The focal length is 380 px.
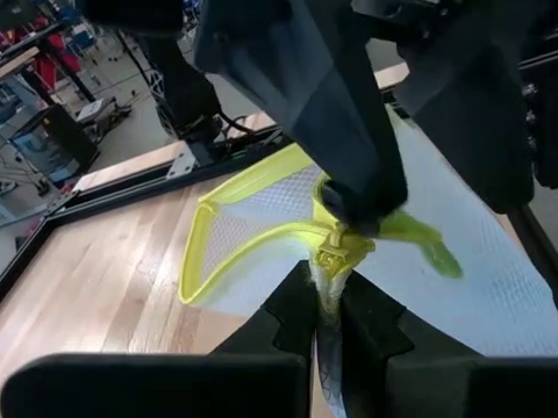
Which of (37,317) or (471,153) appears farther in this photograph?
(37,317)

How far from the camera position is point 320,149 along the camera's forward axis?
0.103 metres

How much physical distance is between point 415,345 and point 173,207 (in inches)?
23.48

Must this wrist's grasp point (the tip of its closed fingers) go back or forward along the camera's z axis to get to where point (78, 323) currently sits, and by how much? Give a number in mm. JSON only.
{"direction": "forward", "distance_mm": 387}

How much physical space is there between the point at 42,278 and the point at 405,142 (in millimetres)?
666

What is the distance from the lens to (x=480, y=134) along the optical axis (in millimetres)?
119

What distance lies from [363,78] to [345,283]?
52mm

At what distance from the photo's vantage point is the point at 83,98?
4.447 meters

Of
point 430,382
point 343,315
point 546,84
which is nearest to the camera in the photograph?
point 430,382

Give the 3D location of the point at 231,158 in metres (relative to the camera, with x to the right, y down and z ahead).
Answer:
(-0.077, -0.083, 0.619)

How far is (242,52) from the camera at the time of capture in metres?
0.116

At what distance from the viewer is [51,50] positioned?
12.491 feet

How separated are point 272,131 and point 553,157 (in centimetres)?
42.8

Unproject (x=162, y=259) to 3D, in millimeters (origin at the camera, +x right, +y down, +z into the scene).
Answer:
(-163, 71, 527)

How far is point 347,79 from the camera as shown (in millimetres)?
94

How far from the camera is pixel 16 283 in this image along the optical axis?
25.54 inches

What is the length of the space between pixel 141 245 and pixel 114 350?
18.1 cm

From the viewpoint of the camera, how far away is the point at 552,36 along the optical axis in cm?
50.2

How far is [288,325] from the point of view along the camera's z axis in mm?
66

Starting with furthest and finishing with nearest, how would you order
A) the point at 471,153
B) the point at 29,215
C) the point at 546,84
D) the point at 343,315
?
1. the point at 29,215
2. the point at 546,84
3. the point at 471,153
4. the point at 343,315

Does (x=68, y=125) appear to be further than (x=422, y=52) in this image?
Yes

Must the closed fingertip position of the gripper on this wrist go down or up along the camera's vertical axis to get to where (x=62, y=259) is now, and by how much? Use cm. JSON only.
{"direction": "down", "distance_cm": 6.7}

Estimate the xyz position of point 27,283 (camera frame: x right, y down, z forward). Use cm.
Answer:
(-42.2, 12.6, 63.3)

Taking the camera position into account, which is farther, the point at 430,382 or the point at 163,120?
the point at 163,120

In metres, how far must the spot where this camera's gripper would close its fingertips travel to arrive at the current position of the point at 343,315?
0.029

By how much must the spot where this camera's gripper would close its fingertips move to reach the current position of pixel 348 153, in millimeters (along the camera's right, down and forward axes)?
(5, -34, -13)

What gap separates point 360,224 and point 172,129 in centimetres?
51.5
